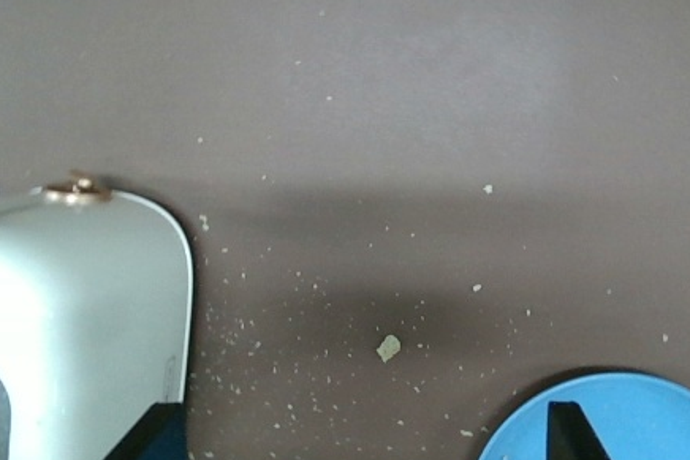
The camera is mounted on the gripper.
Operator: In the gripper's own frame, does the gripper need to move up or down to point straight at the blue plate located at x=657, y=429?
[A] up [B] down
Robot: B
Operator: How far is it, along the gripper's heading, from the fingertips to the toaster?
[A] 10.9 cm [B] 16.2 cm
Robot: A
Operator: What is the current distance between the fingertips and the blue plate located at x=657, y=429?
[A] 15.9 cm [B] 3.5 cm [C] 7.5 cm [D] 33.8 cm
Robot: D
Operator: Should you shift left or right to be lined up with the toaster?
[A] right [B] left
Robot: B
